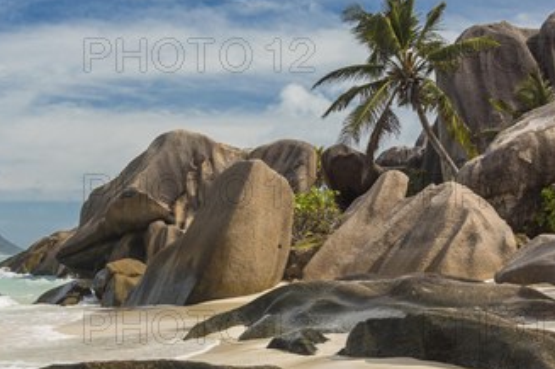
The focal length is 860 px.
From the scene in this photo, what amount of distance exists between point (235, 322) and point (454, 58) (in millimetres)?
21230

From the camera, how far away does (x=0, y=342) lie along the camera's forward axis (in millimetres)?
10724

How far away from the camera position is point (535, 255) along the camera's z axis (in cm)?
1322

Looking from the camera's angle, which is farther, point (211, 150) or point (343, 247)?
point (211, 150)

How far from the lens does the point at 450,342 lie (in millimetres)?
5768

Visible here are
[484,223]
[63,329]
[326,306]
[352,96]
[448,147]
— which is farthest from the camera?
[448,147]

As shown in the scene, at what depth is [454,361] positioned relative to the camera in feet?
18.6

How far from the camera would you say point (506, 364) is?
5346 millimetres

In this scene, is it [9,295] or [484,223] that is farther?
[9,295]

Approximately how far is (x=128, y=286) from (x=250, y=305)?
764 centimetres

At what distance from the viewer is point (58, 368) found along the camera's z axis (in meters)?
3.66

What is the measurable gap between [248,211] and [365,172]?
56.6 feet

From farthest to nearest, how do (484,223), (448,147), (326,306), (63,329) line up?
(448,147) → (484,223) → (63,329) → (326,306)

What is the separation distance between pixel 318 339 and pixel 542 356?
256 centimetres

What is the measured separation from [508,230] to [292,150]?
15808 mm

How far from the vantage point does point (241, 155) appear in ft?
108

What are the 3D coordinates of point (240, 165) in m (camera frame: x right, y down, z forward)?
(-0.70, -0.34, 15.94)

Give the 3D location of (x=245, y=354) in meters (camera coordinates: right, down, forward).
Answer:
(-0.29, 1.50, 7.51)

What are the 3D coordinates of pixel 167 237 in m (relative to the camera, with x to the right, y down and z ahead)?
(-2.93, 1.40, 22.59)

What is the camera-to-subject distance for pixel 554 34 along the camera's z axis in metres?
38.6

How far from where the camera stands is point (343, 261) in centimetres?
1691

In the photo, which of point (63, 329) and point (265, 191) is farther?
point (265, 191)

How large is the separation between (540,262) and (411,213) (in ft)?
12.3
